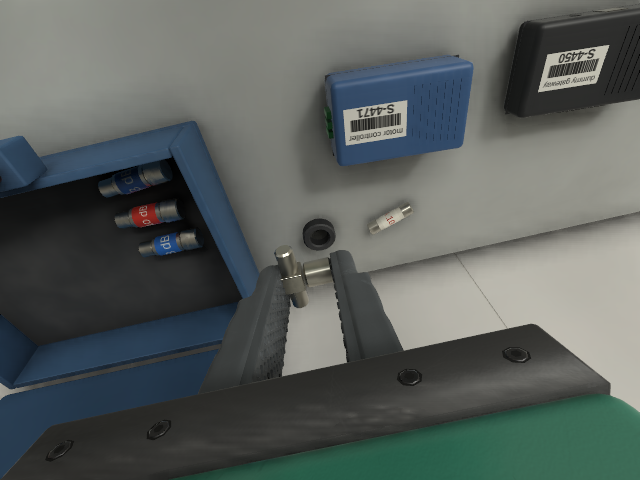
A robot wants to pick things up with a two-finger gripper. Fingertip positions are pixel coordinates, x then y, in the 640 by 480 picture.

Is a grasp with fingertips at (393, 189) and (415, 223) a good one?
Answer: Yes

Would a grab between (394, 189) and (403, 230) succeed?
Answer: Yes

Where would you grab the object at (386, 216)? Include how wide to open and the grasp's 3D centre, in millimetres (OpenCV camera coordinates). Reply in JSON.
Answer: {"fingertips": [[382, 204], [395, 226]], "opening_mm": 35, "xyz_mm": [76, -26, 368]}

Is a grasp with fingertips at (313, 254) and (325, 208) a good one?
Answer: Yes

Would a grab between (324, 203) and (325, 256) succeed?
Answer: Yes

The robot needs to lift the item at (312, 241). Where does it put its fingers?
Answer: [[294, 236], [343, 227]]

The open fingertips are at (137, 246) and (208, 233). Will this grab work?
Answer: Yes

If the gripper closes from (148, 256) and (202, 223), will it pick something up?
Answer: Yes

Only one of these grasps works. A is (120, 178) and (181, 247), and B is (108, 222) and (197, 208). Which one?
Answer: B

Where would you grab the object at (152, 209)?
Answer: [[143, 195], [161, 226]]

